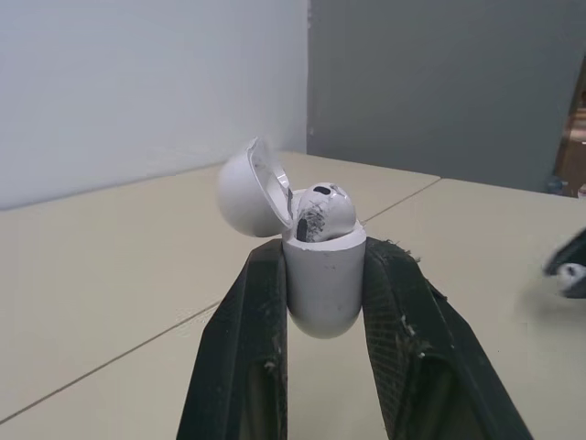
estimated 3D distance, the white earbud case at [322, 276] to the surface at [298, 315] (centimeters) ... 1.3
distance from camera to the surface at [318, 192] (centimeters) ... 8.2
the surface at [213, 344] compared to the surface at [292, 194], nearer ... surface at [213, 344]
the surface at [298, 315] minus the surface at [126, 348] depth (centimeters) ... -16.4
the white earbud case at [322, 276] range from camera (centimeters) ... 7.9
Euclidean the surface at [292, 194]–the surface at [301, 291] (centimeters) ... 2.2
